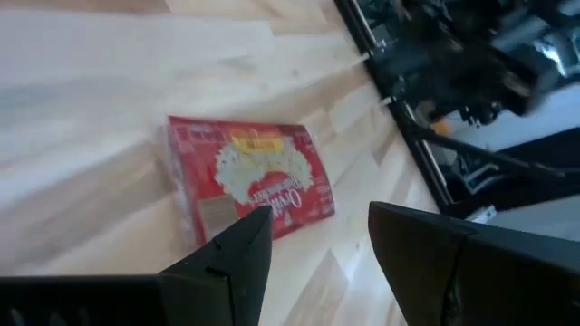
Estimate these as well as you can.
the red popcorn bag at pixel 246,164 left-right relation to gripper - left
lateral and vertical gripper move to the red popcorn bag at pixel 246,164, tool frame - left 4.9 centimeters; down 2.8 centimeters
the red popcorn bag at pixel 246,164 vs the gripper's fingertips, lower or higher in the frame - higher
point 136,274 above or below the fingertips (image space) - below
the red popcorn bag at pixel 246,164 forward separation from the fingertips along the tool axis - 13.8 centimeters
